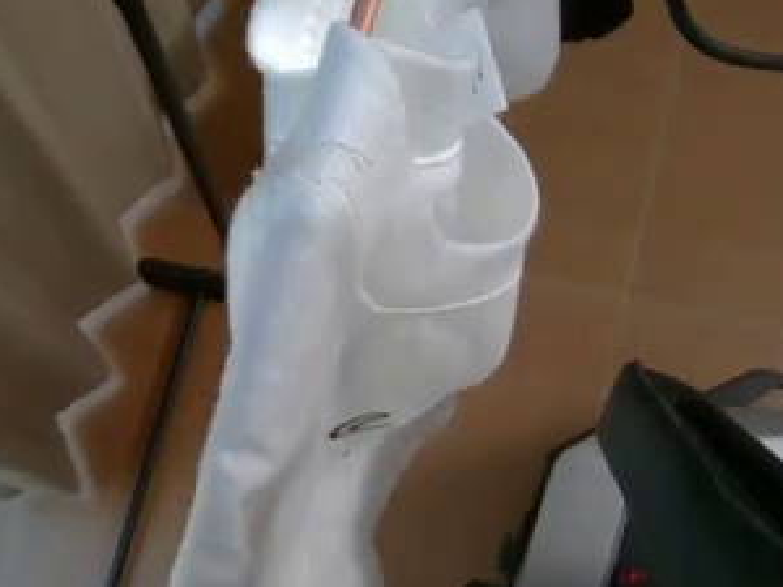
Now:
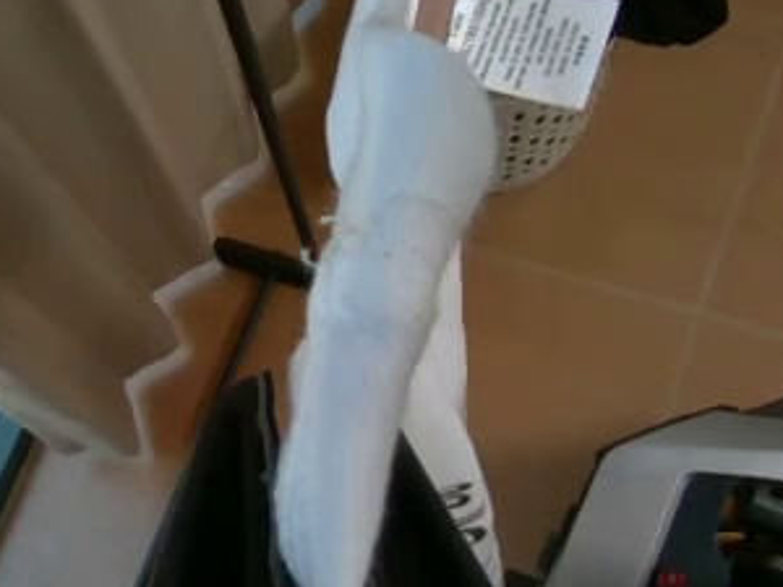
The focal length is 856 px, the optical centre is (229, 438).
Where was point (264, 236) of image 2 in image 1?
[190, 254]
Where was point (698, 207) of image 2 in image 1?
[615, 193]
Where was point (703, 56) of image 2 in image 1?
[605, 40]
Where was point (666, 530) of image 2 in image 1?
[622, 528]
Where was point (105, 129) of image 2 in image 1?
[15, 164]
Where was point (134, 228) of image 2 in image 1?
[53, 260]
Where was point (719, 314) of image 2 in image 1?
[645, 298]
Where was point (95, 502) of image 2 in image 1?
[40, 544]
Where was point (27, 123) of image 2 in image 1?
out of view
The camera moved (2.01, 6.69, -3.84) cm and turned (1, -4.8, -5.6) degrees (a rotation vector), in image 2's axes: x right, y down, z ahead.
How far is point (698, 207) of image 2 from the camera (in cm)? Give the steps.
Same point in image 1: (615, 193)
Lens distortion: small
Corrected for the turn = (615, 193) rotated by (-1, 4.8, 5.6) degrees = (725, 243)
Shift in y = 243 − 207 = 36 px
Pixels from centre = 243 − 438 = -195 px
Depth = (focal length × move down − pixels from centre × move ahead) ÷ shift = (856 × 6.69 − (-195) × (-3.84)) ÷ 36 = (5726.64 − 748.8) ÷ 36 = 4977.84 ÷ 36 = 138.3 cm
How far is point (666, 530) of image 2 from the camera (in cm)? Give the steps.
Same point in image 1: (622, 528)
Lens distortion: small
Corrected for the turn = (622, 528) rotated by (-1, 4.8, 5.6) degrees = (701, 591)
Shift in y = 591 − 530 = 61 px
Pixels from centre = 591 − 438 = 153 px
Depth = (focal length × move down − pixels from centre × move ahead) ÷ shift = (856 × 6.69 − 153 × (-3.84)) ÷ 61 = (5726.64 − (-587.52)) ÷ 61 = 6314.16 ÷ 61 = 103.5 cm
